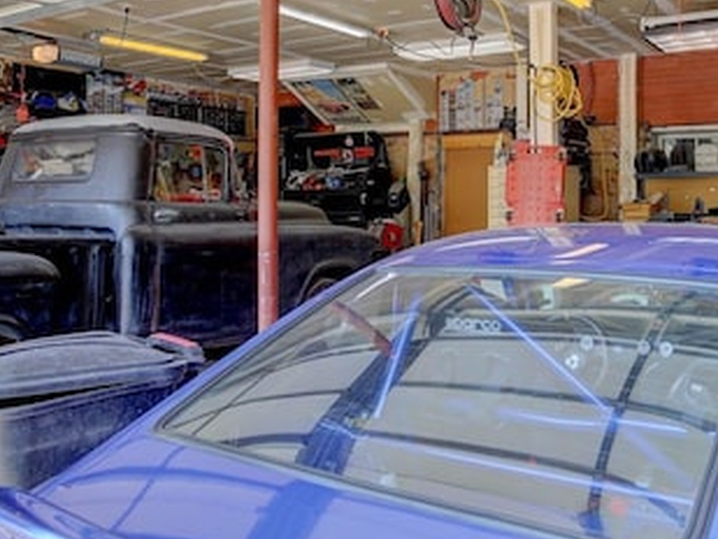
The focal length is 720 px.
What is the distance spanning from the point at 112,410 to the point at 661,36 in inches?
249

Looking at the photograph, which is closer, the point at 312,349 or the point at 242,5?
the point at 312,349

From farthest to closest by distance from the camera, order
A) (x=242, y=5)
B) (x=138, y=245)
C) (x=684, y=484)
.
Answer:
(x=242, y=5) > (x=138, y=245) > (x=684, y=484)

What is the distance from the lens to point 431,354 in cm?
171

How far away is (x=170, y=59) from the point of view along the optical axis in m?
9.97

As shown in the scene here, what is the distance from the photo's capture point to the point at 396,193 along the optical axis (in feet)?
36.0

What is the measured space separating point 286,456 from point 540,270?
62 cm

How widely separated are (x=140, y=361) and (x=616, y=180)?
8.18 m

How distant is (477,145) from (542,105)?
13.5 ft

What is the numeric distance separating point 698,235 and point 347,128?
1026 centimetres

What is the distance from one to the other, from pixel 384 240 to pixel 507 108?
253cm

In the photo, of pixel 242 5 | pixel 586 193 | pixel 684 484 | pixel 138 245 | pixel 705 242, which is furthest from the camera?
pixel 586 193

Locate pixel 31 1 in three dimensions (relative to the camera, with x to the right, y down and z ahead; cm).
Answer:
(-304, -257, 730)

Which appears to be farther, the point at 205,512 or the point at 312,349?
the point at 312,349

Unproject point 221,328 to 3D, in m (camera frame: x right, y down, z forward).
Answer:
(-0.79, 0.34, 4.68)

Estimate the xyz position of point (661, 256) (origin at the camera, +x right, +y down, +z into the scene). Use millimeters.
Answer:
(653, -24, 1479)

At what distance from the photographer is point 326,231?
552 cm

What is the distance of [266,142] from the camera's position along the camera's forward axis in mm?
4450

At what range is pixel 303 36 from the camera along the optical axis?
861cm

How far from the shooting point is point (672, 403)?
4.40ft

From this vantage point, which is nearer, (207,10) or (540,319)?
(540,319)

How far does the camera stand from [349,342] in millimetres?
1726

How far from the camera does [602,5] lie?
21.8ft
